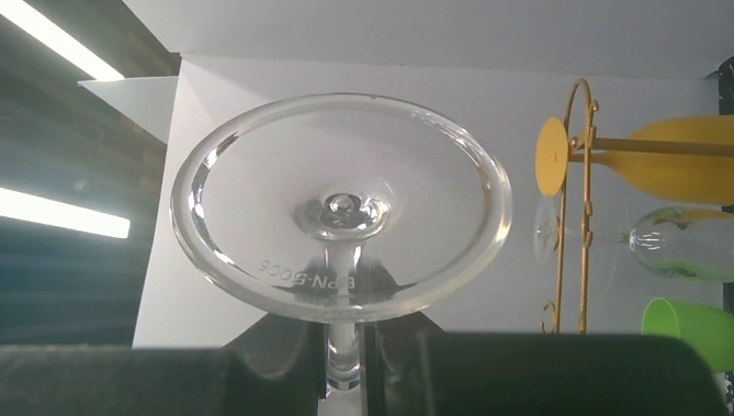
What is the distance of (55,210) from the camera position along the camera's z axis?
2.00 meters

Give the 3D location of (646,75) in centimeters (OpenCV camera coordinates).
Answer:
(48.0, -22.8, 82.4)

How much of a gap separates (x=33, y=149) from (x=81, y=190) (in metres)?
0.37

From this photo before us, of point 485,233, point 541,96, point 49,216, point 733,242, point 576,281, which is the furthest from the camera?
point 49,216

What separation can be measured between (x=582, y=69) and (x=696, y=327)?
1.578ft

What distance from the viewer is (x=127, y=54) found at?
9.088ft

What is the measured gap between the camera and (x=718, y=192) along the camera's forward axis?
422mm

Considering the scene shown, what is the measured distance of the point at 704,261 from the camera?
41.3cm

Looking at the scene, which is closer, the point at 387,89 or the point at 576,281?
the point at 576,281

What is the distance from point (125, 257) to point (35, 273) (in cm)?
61.0

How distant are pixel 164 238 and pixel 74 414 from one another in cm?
91.5

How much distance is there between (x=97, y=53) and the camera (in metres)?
2.55

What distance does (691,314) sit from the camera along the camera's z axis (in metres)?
0.53

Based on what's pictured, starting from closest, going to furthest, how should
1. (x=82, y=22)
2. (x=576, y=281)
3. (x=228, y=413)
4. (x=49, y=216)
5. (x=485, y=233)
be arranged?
(x=228, y=413), (x=485, y=233), (x=576, y=281), (x=49, y=216), (x=82, y=22)

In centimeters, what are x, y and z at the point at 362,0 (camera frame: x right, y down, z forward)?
(-0.7, -30.5, 69.6)

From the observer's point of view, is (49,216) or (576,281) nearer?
(576,281)

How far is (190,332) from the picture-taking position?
2.748 feet

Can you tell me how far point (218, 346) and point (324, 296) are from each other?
0.82 meters

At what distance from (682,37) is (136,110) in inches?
42.51

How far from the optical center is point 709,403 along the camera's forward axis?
32mm

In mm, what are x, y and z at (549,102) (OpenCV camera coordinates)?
(318, -184, 839)

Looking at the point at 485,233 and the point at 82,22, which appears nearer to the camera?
the point at 485,233

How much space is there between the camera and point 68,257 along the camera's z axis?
2.58 metres
